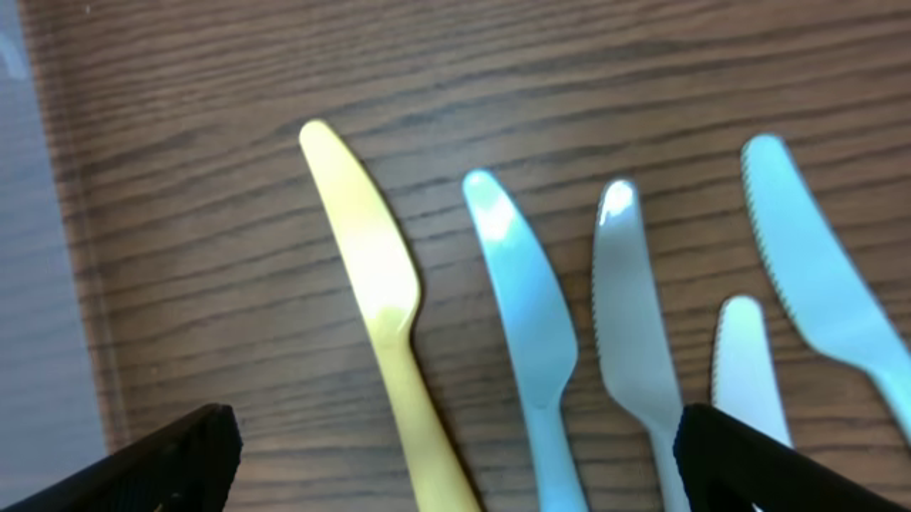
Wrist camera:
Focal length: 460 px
The alignment correction needed for the yellow knife at (367, 236) in the gripper frame is 2.9 cm left and 1.0 cm up.
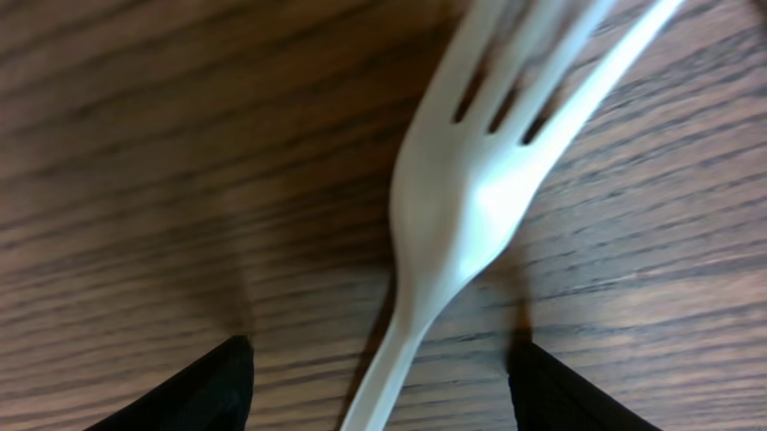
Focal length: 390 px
The alignment correction needed for the white plastic fork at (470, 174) in the gripper frame is 1.6 cm right and 4.8 cm up.
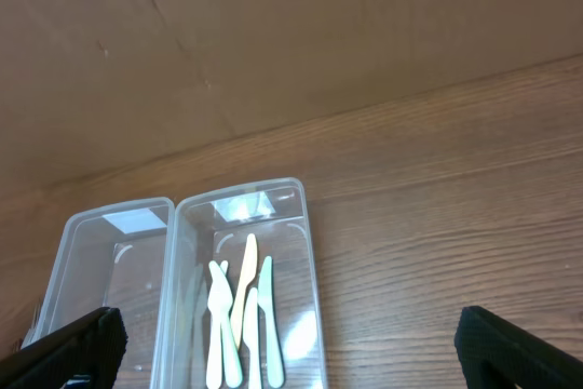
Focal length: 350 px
The alignment correction needed for the white utensil at (273, 358) in the gripper frame is 1.8 cm left and 31.0 cm down.
